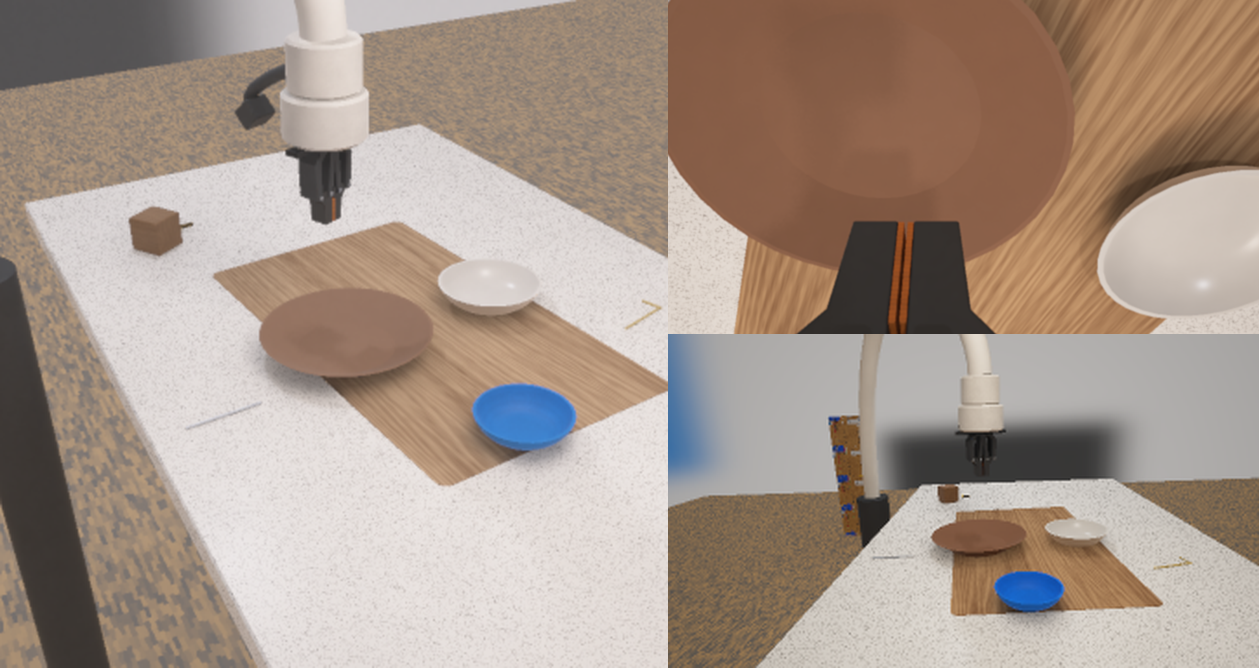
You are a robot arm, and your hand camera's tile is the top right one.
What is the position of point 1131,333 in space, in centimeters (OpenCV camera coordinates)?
(11.6, 11.5, 35.8)

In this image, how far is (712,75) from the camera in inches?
8.45

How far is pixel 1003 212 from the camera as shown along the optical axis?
257mm

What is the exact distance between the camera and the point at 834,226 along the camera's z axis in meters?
0.272

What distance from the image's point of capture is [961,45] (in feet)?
0.704

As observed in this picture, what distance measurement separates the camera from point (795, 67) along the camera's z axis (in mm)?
223

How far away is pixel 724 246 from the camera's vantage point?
11.89 inches

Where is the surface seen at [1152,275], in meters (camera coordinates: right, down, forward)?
(0.109, 0.063, 0.301)

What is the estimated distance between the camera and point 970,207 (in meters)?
0.264

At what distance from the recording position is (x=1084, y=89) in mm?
235

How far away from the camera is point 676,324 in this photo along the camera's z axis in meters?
0.354

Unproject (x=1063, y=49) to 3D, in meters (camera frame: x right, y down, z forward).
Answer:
(0.042, -0.050, 0.222)
